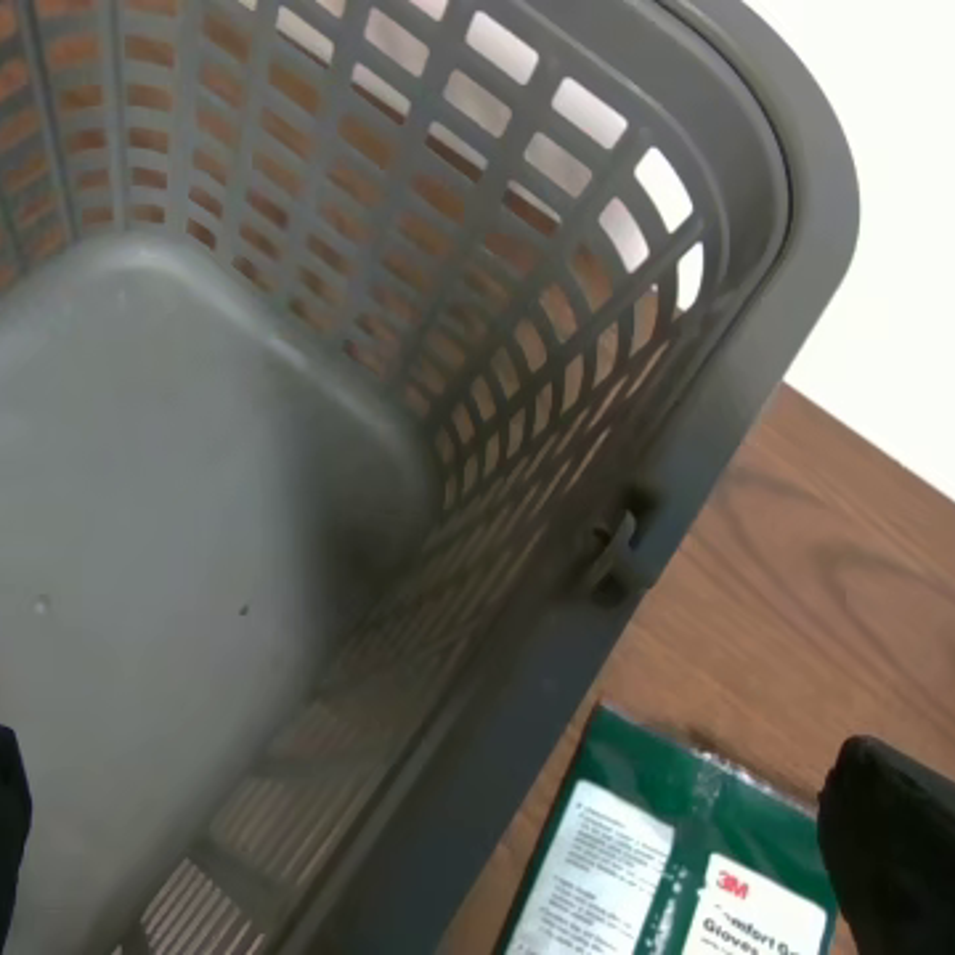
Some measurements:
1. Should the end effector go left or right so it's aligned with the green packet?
right
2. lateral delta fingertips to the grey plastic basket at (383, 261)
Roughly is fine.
left 2 centimeters
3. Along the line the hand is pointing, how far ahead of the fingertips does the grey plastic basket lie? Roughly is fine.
about 31 centimeters
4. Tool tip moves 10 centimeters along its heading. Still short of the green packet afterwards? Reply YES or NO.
YES
